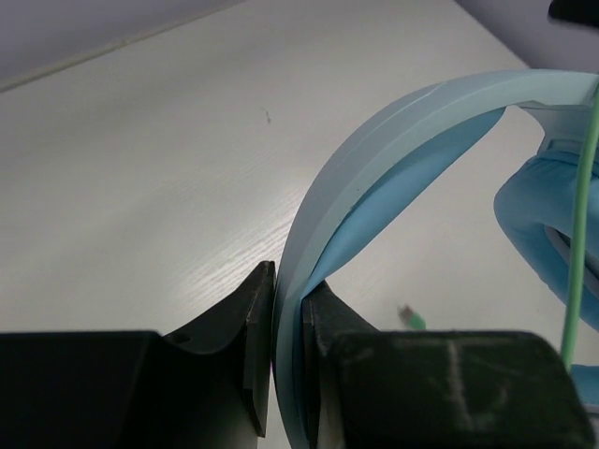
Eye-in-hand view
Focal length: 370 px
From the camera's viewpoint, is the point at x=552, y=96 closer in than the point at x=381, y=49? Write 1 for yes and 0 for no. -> 1
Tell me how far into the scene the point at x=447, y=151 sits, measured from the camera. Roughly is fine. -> approximately 11 cm
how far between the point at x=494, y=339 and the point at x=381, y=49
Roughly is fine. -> approximately 60 cm
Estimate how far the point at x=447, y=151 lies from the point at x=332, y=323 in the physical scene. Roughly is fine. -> approximately 7 cm
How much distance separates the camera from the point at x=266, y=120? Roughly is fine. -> approximately 46 cm
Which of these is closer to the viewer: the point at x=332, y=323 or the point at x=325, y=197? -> the point at x=332, y=323
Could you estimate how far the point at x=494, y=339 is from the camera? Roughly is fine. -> approximately 3 cm
